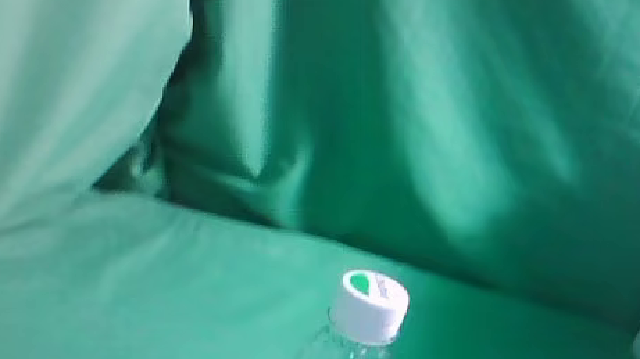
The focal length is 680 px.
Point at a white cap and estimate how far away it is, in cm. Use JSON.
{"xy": [368, 311], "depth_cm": 27.6}
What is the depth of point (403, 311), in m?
0.284
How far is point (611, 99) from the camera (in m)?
0.666
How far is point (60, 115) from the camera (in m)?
0.568
